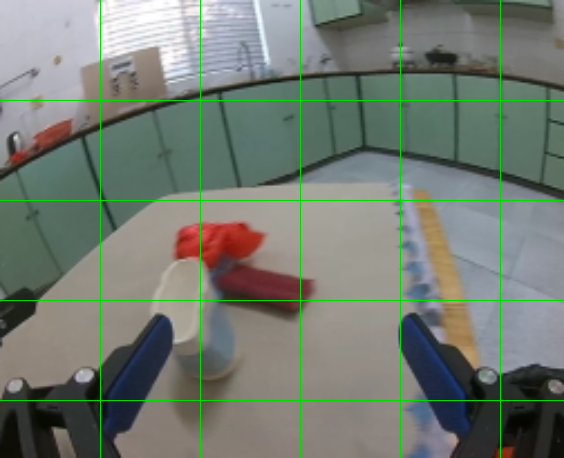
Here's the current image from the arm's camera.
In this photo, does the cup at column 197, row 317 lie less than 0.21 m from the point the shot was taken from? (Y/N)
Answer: Y
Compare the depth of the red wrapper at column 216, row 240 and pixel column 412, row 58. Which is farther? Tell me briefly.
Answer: The more distant is pixel column 412, row 58.
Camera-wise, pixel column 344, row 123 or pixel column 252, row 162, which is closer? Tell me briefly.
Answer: pixel column 252, row 162
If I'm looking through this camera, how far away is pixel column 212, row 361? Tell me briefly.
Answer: I'd estimate 0.18 m.
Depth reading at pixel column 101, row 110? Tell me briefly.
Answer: 1.38 m.
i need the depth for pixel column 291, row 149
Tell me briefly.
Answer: Its depth is about 2.06 m.
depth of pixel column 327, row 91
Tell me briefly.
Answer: Somewhere near 2.09 m.
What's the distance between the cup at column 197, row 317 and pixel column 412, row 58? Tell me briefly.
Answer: Around 2.65 m.
